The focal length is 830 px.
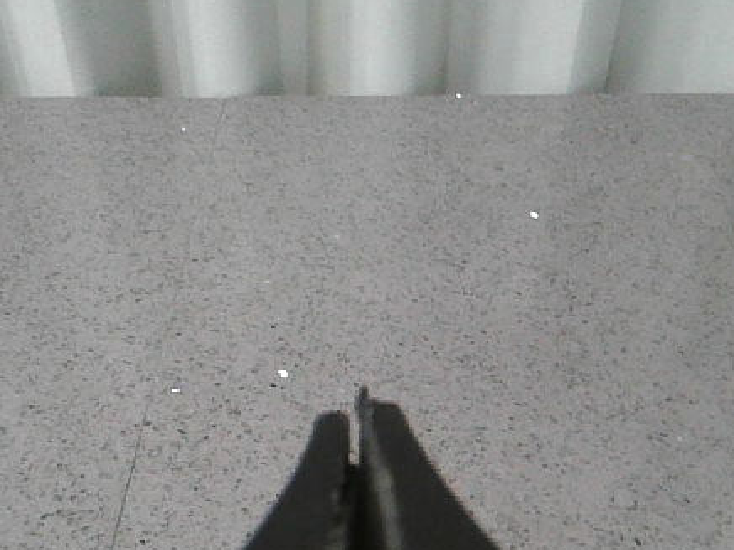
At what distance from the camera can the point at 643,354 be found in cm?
43.6

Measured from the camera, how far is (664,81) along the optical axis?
27.37 inches

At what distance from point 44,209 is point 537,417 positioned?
331 mm

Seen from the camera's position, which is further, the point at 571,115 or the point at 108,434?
the point at 571,115

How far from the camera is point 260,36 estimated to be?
63.8cm

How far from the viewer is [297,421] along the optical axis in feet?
1.298

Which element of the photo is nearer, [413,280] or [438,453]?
[438,453]

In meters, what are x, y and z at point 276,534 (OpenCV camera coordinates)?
(-0.009, 0.025, 0.083)

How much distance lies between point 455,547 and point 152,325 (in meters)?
0.385

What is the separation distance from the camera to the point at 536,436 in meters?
0.392

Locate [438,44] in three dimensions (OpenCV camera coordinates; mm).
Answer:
(57, -185, 661)

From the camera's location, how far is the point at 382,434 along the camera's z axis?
0.341ft

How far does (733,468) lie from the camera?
38.1 cm

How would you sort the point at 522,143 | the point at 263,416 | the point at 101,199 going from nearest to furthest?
the point at 263,416
the point at 101,199
the point at 522,143

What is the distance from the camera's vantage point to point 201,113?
2.049 feet

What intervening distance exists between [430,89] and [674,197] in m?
0.226

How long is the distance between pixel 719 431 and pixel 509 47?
0.369 metres

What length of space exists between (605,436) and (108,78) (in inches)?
18.61

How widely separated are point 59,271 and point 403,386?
0.213m

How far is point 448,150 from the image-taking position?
0.589m

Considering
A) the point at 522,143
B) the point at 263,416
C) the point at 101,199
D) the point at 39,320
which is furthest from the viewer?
the point at 522,143

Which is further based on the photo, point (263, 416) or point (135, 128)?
point (135, 128)

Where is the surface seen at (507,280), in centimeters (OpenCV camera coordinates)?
(8.1, 0.3, 47.9)
